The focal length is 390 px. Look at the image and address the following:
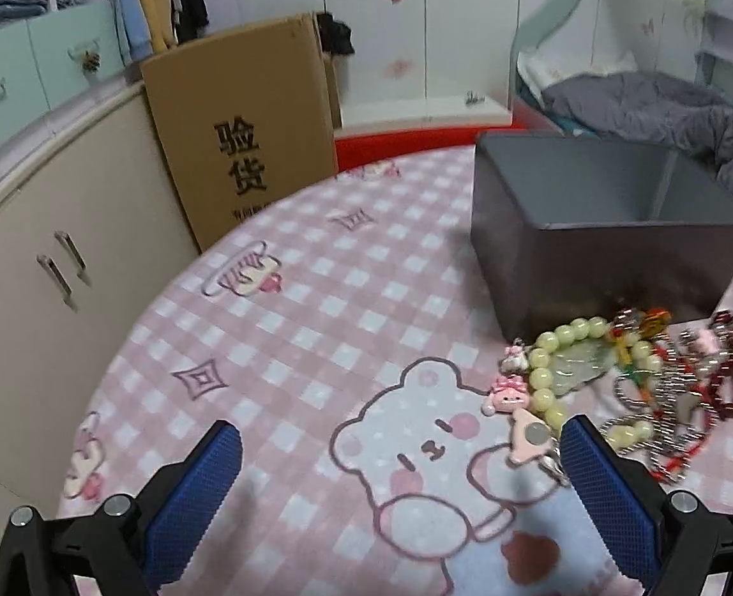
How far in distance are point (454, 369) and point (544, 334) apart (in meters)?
0.04

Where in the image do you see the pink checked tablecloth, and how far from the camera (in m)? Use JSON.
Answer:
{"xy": [296, 324], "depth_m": 0.202}

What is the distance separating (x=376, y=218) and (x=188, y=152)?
87.9 cm

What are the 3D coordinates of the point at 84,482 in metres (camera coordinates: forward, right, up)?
(0.141, -0.141, -0.087)

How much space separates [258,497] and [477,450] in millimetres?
89

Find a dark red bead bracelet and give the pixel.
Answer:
(730, 375)

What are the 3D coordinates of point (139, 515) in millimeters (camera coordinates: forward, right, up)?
(65, -50, -46)

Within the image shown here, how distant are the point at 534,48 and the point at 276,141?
1.21 metres

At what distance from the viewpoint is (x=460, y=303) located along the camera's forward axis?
0.20m

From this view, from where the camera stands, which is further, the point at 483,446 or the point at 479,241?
the point at 479,241

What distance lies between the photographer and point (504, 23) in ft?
4.21

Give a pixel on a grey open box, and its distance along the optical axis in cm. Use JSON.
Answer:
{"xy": [609, 235], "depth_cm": 13.3}

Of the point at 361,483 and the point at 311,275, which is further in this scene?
the point at 311,275

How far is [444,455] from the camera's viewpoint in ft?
0.47

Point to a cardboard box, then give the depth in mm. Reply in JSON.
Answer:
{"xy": [245, 126], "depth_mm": 895}

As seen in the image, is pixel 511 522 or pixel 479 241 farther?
pixel 479 241

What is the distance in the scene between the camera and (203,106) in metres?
0.84

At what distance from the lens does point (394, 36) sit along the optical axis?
4.378ft

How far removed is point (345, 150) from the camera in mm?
1308

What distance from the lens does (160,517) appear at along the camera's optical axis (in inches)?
2.61

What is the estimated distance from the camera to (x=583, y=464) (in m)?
0.09

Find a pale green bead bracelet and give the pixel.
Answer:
(558, 356)
